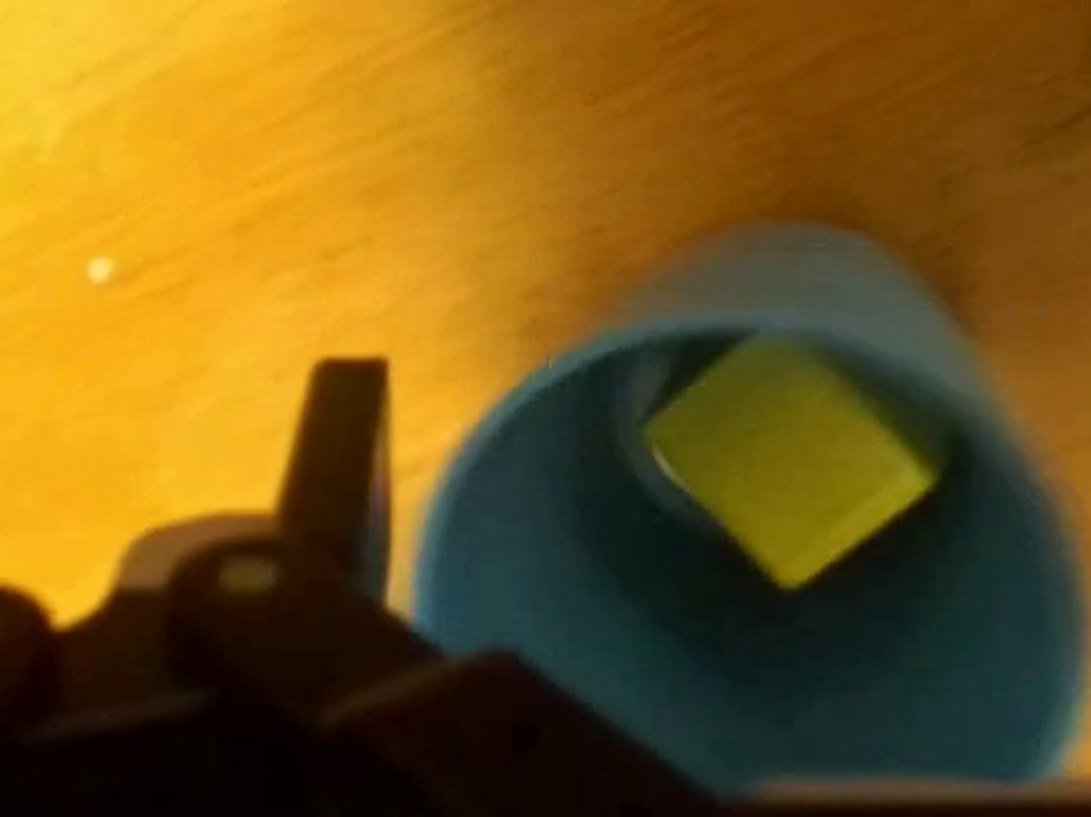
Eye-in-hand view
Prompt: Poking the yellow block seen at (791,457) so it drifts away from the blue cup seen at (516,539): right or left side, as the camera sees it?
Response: left

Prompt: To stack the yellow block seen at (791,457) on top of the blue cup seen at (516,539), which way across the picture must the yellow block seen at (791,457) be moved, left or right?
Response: left

